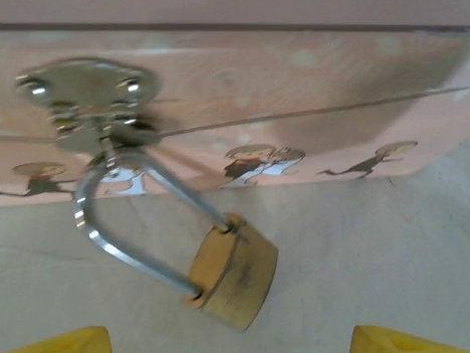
**In the wrist camera image, does the brass padlock at pixel [238, 279] need to be moved right or left to be at the pink tin at pixel [333, 89]?**
Right

**Approaching the pink tin at pixel [333, 89]: gripper down or up in the image?**
Up

**To get the pink tin at pixel [333, 89] onto the brass padlock at pixel [238, 279], is the required image direction down or up?**
Down

